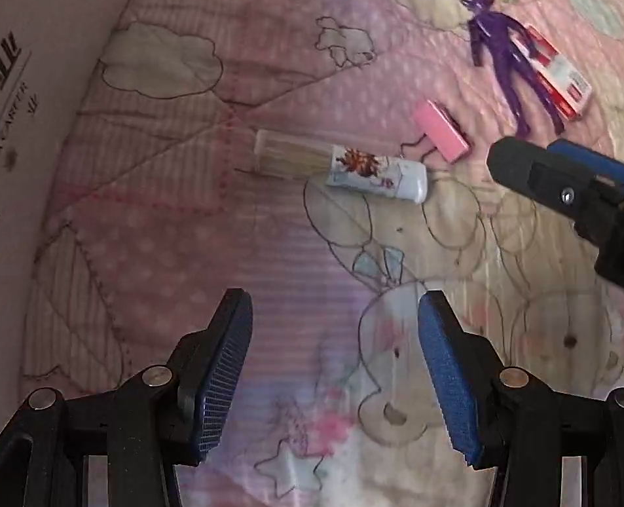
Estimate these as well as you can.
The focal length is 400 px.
How far into the scene is the pink cartoon quilt @ column 220, row 128, counting from the camera? Use a full sentence.
Answer: The distance from the camera to the pink cartoon quilt @ column 220, row 128 comes out to 163 mm.
Estimate depth: the spot at column 48, row 353. Use a full sentence.
Answer: The z-distance from the camera to the spot at column 48, row 353 is 128 mm.
Is the spot at column 264, row 471 out past 300 mm from the camera? Return a boolean.
Answer: false
I'd like the distance from the camera to the spot at column 407, row 2. Use a full sentence.
Answer: The depth of the spot at column 407, row 2 is 204 mm.
distance camera the spot at column 152, row 449
Use a full sentence.
Answer: In this image, the depth of the spot at column 152, row 449 is roughly 62 mm.
In this image, is the spot at column 67, row 44 over 300 mm away from the camera? Return a boolean.
Answer: false
